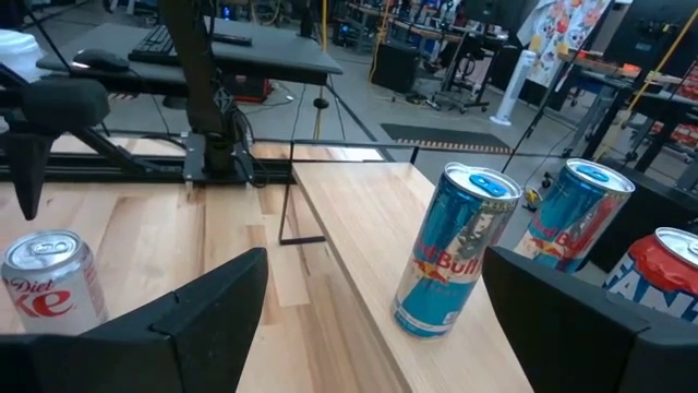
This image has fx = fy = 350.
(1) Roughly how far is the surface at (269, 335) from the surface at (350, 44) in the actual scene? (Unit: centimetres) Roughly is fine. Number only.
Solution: 606
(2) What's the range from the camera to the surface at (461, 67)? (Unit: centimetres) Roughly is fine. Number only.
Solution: 481
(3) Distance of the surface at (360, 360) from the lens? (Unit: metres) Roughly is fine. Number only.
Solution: 0.42
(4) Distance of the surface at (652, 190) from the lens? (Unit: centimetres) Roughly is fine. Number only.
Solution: 185
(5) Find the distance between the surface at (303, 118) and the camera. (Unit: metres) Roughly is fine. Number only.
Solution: 3.21
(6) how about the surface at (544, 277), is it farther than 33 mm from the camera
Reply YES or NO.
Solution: YES
